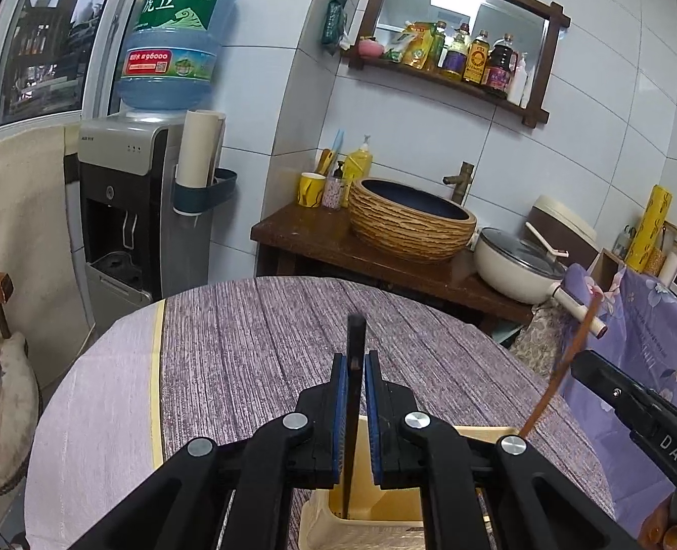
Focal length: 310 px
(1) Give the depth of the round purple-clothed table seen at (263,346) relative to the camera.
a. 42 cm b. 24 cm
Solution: a.
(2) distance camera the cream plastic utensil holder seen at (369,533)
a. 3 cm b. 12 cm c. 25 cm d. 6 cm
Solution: b.
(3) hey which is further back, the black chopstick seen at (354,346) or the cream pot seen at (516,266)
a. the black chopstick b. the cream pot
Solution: b.
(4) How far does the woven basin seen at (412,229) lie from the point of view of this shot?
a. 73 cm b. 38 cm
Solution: a.
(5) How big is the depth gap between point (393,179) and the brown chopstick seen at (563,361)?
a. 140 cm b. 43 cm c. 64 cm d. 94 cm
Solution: d.
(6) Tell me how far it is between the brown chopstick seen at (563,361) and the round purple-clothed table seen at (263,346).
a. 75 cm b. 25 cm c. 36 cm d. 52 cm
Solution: c.
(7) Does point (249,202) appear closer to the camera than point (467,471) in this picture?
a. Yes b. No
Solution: b.
